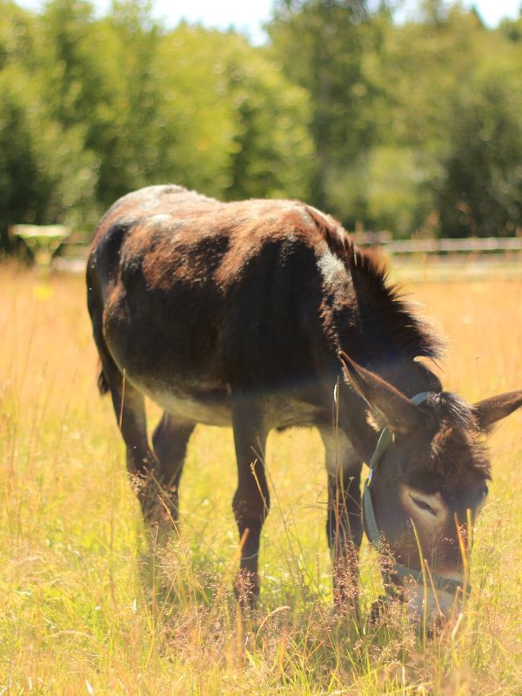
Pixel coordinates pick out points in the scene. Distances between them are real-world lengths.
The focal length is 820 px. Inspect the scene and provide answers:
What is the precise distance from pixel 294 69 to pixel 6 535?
129 ft

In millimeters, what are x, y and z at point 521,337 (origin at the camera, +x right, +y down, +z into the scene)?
(1874, -78, 5891)

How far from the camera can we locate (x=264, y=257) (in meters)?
3.58

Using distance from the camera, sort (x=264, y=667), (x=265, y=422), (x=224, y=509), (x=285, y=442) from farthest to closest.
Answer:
(x=285, y=442) → (x=224, y=509) → (x=265, y=422) → (x=264, y=667)

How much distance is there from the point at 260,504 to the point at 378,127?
39968mm

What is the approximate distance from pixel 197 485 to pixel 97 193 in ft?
68.6

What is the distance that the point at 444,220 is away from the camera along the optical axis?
32.9m

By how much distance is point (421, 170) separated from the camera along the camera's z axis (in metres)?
38.3

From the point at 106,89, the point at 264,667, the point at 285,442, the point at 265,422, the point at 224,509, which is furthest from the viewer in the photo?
the point at 106,89

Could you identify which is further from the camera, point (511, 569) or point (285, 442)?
point (285, 442)

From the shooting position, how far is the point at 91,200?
2114cm

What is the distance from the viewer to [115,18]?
85.8 feet

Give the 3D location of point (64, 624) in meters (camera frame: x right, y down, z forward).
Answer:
(-0.76, 1.06, 3.15)

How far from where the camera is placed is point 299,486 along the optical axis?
14.9 ft

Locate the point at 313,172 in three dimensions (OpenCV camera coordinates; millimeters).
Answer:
(2541, -8462, 39531)

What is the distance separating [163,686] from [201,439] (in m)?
2.99

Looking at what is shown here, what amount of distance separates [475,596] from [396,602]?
1.14 ft

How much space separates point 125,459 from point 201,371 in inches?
45.2

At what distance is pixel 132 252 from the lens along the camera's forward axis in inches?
177

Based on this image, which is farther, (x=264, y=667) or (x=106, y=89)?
(x=106, y=89)

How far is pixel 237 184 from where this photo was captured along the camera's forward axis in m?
35.7

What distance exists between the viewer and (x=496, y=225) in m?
31.6
